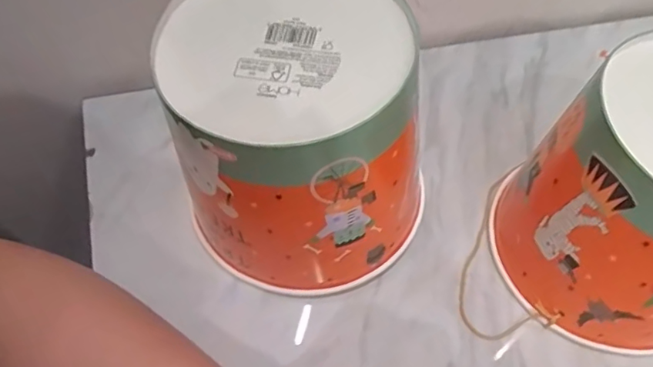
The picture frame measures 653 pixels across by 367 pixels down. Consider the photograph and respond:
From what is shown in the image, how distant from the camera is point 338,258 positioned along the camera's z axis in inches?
12.50

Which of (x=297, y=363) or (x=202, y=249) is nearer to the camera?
(x=297, y=363)

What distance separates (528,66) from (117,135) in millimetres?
344

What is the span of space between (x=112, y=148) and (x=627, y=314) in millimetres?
369

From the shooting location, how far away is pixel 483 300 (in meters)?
0.347

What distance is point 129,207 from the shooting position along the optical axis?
38.9 cm

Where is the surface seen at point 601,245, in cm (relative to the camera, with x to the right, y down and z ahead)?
(14.8, 3.4, 27.6)

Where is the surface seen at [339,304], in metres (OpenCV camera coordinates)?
(0.009, 0.080, 0.345)

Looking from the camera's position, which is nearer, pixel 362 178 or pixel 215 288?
pixel 362 178

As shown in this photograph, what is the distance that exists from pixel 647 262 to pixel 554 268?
57 mm

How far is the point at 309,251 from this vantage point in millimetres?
306

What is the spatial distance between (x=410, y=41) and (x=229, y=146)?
0.333 feet

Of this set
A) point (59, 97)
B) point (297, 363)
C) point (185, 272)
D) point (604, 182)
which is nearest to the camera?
point (604, 182)

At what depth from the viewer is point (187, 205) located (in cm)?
38.6

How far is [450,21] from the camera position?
47.2 cm

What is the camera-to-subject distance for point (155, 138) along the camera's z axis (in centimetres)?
42.2

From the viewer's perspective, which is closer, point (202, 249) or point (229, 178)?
point (229, 178)

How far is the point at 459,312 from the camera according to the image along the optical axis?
34.2 cm

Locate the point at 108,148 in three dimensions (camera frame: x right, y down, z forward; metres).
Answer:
(-0.161, -0.024, 0.416)

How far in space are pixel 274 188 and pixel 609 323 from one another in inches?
8.60

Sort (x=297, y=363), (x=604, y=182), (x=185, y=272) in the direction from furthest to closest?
1. (x=185, y=272)
2. (x=297, y=363)
3. (x=604, y=182)

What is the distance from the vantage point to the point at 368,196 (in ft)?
0.936

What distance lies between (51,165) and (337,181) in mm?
323
